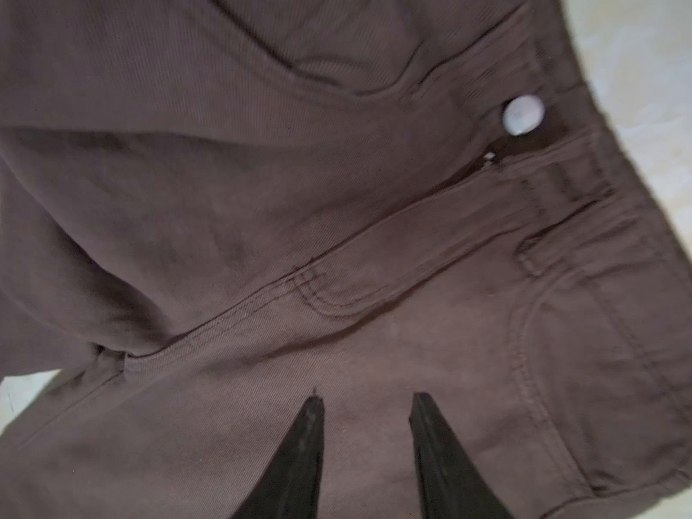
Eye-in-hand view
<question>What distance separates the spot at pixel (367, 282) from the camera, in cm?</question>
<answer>Maybe 17.5 cm.</answer>
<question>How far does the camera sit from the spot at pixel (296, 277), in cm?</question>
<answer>Around 18.6 cm.</answer>
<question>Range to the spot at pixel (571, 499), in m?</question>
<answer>Approximately 0.155 m.</answer>
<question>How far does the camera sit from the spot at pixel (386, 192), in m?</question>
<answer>Around 0.166 m.</answer>
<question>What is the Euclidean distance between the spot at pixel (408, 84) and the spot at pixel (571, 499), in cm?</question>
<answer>It comes to 22.8 cm.</answer>
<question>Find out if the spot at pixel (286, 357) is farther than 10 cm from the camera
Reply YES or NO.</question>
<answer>YES</answer>
